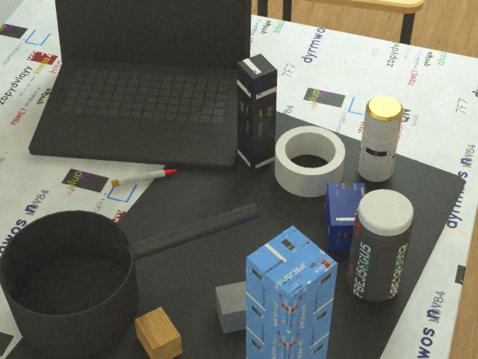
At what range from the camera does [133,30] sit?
1433 mm

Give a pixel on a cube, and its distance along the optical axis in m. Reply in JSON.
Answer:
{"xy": [231, 307], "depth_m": 1.094}

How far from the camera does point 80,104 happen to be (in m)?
1.408

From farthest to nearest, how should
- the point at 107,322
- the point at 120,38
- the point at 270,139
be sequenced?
the point at 120,38
the point at 270,139
the point at 107,322

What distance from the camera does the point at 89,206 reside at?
127.6 cm

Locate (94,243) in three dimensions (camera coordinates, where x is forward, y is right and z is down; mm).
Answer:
(1181, -199, 88)

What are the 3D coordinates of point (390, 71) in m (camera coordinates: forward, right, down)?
(1.484, 0.262, -0.187)

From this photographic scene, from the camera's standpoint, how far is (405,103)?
1427mm

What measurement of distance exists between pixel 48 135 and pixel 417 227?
590 millimetres

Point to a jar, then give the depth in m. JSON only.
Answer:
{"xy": [379, 244], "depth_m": 1.059}

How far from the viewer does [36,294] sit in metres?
1.159

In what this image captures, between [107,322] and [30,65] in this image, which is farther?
[30,65]

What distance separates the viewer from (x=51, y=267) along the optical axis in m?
1.190

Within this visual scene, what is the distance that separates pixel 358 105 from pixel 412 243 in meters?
0.301

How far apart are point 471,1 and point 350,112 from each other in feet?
5.576

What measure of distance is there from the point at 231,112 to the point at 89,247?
0.348m

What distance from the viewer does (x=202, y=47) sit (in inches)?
56.57

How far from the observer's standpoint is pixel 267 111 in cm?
124.7

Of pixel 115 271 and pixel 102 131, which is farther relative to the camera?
pixel 102 131
